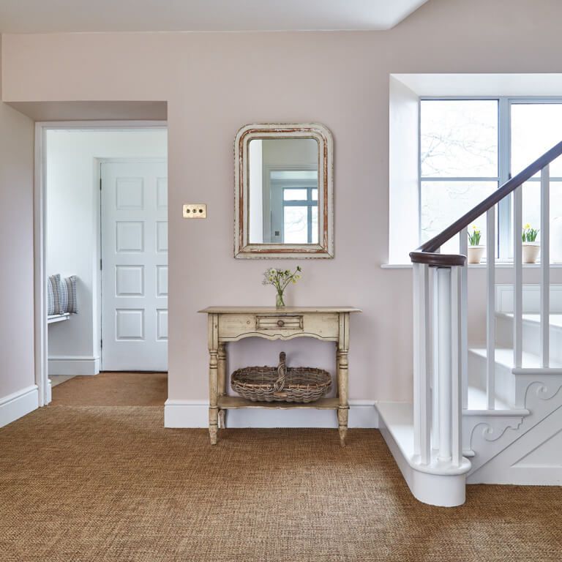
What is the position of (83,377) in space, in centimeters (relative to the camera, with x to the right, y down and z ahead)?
(-175, 85, 439)

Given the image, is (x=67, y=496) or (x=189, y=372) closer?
(x=67, y=496)

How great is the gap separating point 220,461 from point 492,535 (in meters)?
1.27

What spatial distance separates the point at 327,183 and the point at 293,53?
0.81m

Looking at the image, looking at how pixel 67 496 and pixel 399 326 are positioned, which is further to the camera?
pixel 399 326

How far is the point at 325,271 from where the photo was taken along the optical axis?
9.89ft

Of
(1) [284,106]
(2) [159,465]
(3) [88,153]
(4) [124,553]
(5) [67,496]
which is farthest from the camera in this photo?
(3) [88,153]

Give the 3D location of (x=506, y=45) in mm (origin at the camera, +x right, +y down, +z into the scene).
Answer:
(1357, -1423, 2992)

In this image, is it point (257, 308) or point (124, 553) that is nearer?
point (124, 553)

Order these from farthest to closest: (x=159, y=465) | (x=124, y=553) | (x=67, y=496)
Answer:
(x=159, y=465)
(x=67, y=496)
(x=124, y=553)

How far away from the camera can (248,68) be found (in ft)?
9.82

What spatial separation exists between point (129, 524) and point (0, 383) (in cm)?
169

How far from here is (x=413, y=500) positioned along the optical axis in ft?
6.57

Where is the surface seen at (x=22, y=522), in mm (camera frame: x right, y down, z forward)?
(-954, 892, 1829)

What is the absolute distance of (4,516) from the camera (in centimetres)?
188

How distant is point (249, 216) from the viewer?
300 centimetres

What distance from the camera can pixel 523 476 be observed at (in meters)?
2.15

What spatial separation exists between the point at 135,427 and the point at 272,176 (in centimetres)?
172

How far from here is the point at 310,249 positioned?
3.00 meters

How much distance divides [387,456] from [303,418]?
2.13ft

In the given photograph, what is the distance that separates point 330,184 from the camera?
297 centimetres

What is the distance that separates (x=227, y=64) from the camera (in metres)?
2.99

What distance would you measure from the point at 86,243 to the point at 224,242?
80.4 inches
